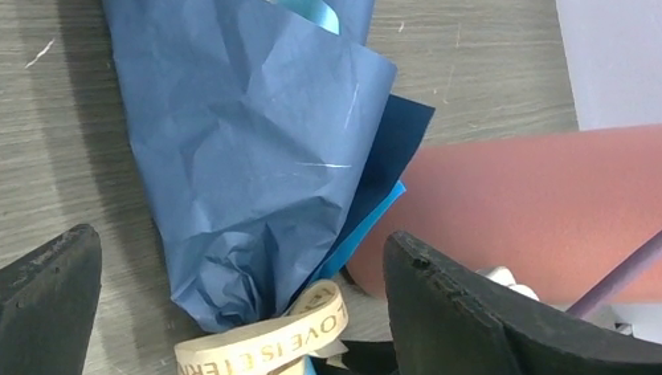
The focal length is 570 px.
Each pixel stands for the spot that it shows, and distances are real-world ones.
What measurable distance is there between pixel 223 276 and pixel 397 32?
1.060 feet

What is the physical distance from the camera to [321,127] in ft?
0.949

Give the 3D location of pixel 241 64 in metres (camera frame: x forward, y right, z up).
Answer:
(0.275, -0.044, 0.060)

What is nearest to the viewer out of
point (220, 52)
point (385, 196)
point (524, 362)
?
point (524, 362)

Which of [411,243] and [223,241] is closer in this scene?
[411,243]

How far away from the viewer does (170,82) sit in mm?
281

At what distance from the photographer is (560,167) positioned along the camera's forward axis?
0.351 meters

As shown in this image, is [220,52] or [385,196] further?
[385,196]

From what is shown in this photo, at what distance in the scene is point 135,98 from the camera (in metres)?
0.284

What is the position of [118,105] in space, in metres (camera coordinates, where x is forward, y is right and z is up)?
(0.342, -0.133, 0.051)

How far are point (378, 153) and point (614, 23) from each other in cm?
56.5

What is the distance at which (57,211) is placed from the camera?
0.311m

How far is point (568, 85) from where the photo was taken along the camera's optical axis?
0.783m

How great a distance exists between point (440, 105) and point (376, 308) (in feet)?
0.701

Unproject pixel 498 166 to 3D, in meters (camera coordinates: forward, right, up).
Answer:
(0.380, 0.104, 0.014)

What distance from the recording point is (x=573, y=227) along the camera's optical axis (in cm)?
33.9

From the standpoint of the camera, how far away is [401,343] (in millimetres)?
132

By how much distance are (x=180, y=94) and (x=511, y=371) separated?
0.236m

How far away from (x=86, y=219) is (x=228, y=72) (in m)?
0.129

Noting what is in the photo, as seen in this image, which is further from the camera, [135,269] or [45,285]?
[135,269]

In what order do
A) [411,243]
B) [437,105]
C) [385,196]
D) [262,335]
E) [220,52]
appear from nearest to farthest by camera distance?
1. [411,243]
2. [220,52]
3. [262,335]
4. [385,196]
5. [437,105]

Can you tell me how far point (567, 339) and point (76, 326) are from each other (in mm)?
96

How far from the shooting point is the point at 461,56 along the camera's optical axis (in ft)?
2.019
